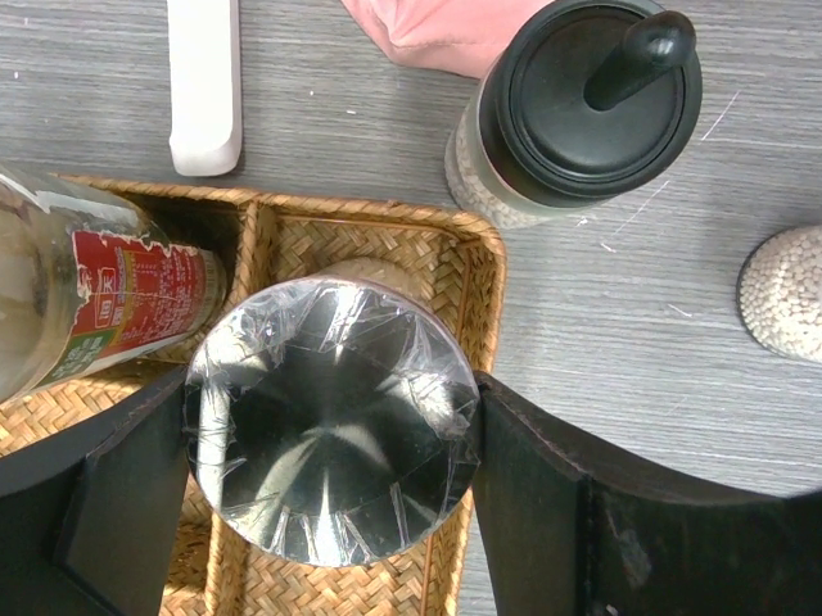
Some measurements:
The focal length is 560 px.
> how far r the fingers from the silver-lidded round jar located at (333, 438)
~2.9 centimeters
